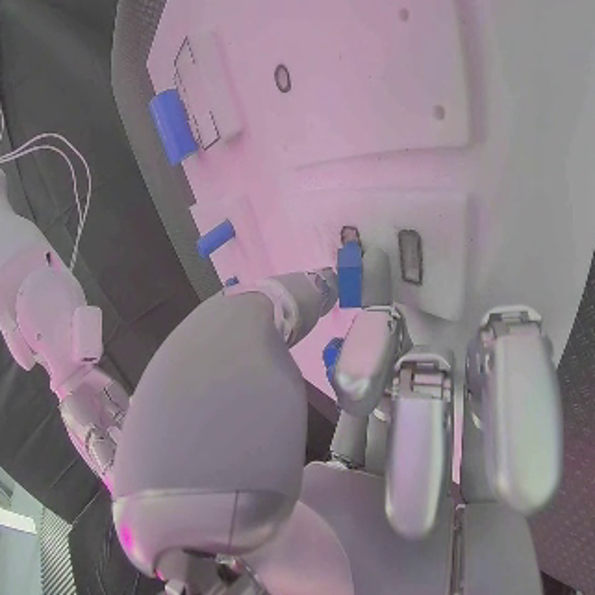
Along the viewing direction, how far away is the spot at column 375, row 88?

about 8.5 centimeters

What depth does the camera see the spot at column 453, row 197 at?

about 8.4 centimeters

What distance separates the spot at column 436, row 121 from the camera?

about 7.4 centimeters

Tell me which of the spot at column 332, row 189 and the spot at column 432, row 217 is more distant from the lens.

the spot at column 332, row 189

Measure the spot at column 375, row 88 to the spot at column 432, row 217, straight line.

about 4.9 centimeters

Between the spot at column 417, row 258 and the spot at column 162, row 171, which is at greater depth?

the spot at column 162, row 171

